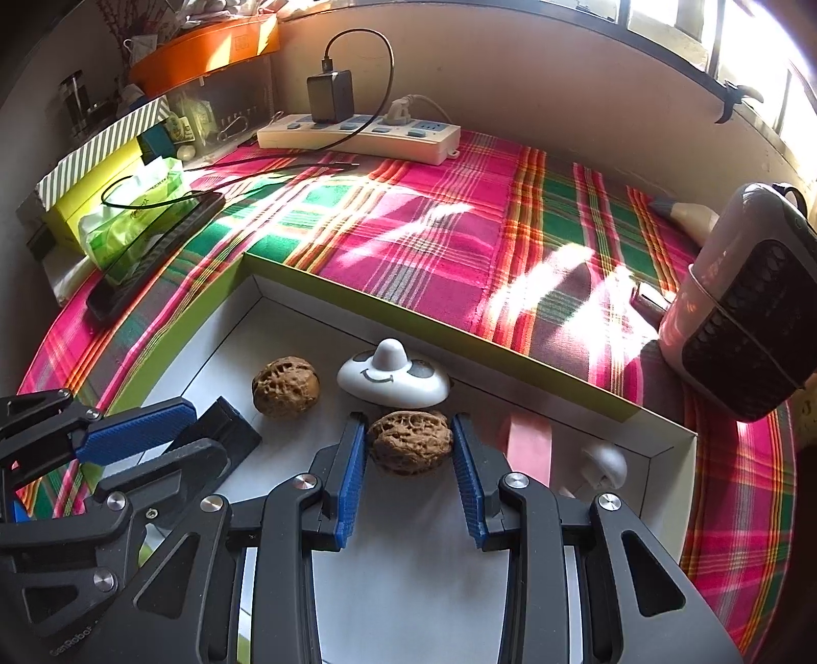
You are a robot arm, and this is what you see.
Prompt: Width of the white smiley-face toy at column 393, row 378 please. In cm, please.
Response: About 2.2cm, judging by the image.

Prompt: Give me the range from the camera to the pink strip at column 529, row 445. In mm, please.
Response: 105mm from the camera.

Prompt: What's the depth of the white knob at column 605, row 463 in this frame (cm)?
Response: The depth is 9.8cm.

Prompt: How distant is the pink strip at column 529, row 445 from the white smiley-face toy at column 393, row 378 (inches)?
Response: Close to 2.2in.

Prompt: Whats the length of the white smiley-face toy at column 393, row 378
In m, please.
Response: around 0.038m

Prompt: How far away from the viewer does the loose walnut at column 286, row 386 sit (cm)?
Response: It's 11.7cm away.

